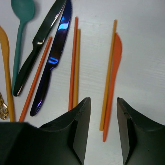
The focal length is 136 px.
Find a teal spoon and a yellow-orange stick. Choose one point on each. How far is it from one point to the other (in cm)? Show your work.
Teal spoon: at (22, 13), depth: about 21.9 cm
Yellow-orange stick: at (108, 68), depth: about 22.7 cm
Difference in the image plane: about 16.7 cm
Depth difference = 22.7 - 21.9 = 0.8 cm
Total distance = sqrt(difference in the image plane^2 + depth difference^2) = sqrt(16.7^2 + 0.8^2) = 16.7 cm
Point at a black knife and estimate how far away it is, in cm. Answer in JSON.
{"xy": [37, 49], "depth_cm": 23.1}
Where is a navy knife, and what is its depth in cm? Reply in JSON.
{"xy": [54, 60], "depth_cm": 23.1}
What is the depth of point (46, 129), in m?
0.06
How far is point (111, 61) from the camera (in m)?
0.23
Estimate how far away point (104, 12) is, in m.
0.22
